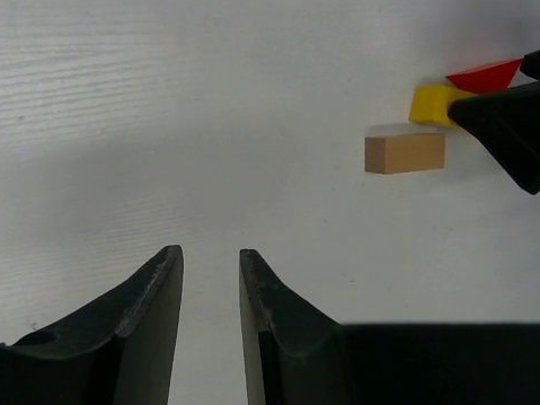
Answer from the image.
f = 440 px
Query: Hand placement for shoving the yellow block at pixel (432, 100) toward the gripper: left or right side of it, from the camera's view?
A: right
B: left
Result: A
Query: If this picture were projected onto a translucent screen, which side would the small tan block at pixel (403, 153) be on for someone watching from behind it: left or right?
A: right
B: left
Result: B
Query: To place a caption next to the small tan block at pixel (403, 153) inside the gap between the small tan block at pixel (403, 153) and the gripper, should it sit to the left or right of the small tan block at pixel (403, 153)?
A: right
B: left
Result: B
